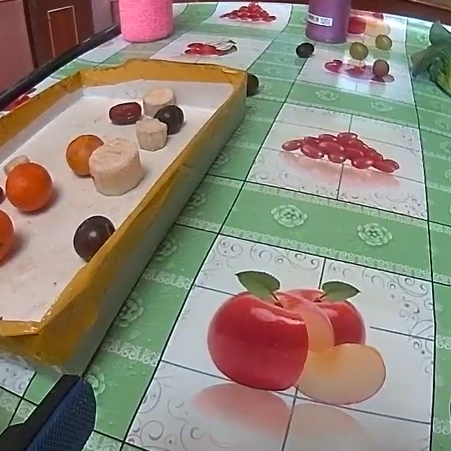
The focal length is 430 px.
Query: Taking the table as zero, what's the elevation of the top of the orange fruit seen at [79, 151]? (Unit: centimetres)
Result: Approximately 2.7 centimeters.
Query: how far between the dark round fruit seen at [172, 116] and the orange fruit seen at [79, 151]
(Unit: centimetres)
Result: Approximately 9.0 centimeters.
